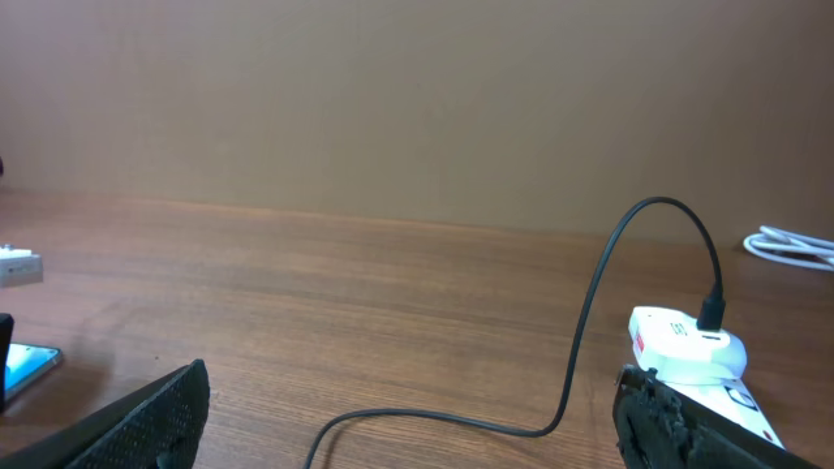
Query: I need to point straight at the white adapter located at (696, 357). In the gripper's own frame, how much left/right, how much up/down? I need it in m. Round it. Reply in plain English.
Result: Move the gripper 0.20m to the right and 0.13m down.
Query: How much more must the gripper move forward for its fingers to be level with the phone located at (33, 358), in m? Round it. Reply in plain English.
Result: Around 0.21m forward.
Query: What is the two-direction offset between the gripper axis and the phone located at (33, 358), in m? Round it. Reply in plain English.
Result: The sideways and vertical offset from the gripper's axis to the phone located at (33, 358) is 0.33m to the left and 0.18m down.
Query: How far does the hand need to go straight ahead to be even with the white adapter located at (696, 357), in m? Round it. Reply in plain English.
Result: Approx. 0.17m.
